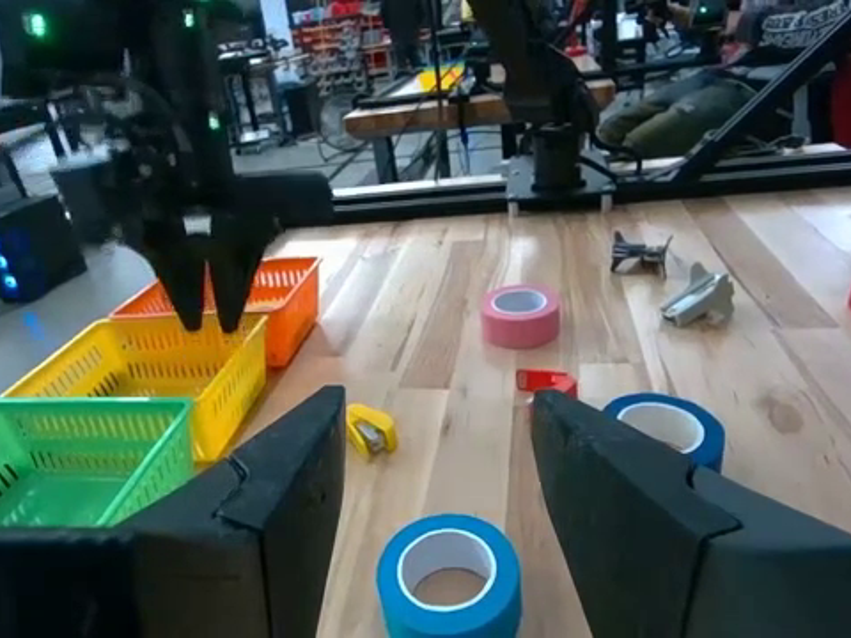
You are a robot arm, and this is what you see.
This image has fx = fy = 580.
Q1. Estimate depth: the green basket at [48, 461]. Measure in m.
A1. Around 0.372 m

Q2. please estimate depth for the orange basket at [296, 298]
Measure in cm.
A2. Around 47.2 cm

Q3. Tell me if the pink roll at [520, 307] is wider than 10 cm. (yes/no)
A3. No

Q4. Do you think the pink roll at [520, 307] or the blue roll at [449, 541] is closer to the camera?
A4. The blue roll

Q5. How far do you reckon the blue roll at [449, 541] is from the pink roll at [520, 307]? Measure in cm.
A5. Around 24.4 cm

